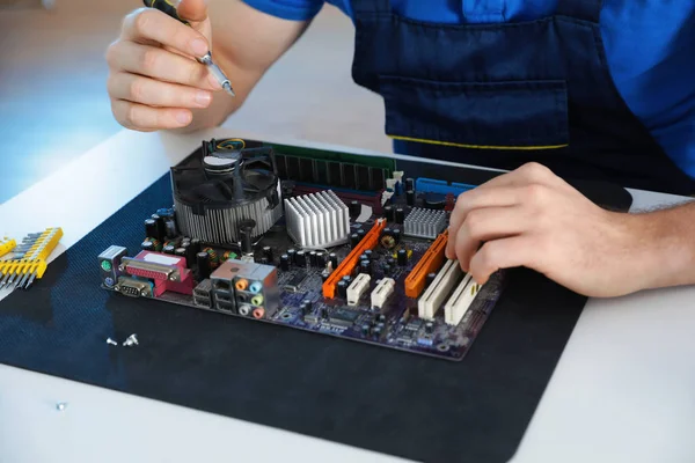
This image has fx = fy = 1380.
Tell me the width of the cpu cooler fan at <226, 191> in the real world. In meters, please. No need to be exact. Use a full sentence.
Side to side, the width of the cpu cooler fan at <226, 191> is about 0.09 m.
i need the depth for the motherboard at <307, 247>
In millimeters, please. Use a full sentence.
Seen from the camera, the motherboard at <307, 247> lies at a depth of 1118 mm.
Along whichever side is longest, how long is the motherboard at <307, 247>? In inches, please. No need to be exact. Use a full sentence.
Judging from the image, the motherboard at <307, 247> is about 13 in long.
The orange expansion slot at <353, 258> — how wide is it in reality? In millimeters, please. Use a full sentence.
The real-world width of the orange expansion slot at <353, 258> is close to 8 mm.
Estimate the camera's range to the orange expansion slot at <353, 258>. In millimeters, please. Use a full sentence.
The estimated depth of the orange expansion slot at <353, 258> from the camera is 1084 mm.
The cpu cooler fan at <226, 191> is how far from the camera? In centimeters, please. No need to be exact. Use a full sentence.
Looking through the camera, the cpu cooler fan at <226, 191> is about 114 cm away.
